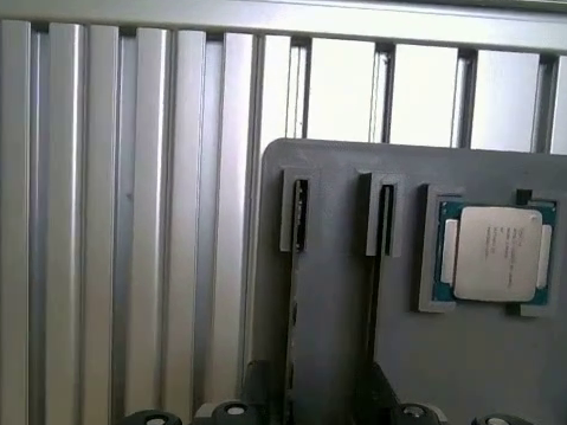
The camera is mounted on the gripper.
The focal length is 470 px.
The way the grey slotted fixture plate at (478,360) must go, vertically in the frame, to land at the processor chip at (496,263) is up.
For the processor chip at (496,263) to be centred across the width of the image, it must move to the left.
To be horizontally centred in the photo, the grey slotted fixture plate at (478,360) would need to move left.
